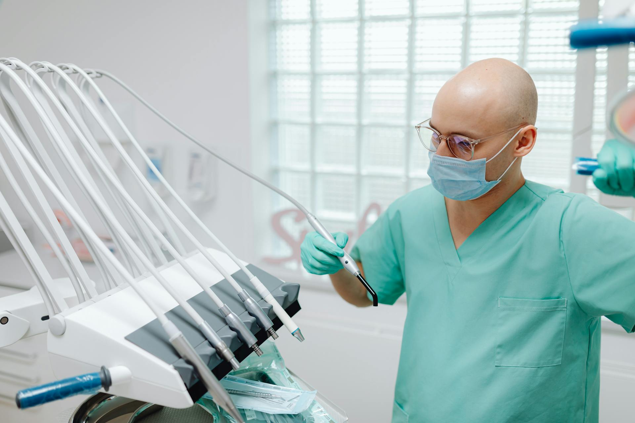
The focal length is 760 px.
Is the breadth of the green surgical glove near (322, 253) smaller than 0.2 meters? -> Yes
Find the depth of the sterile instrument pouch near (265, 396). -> About 1.08 meters
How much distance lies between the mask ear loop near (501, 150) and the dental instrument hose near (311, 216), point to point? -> About 0.32 meters
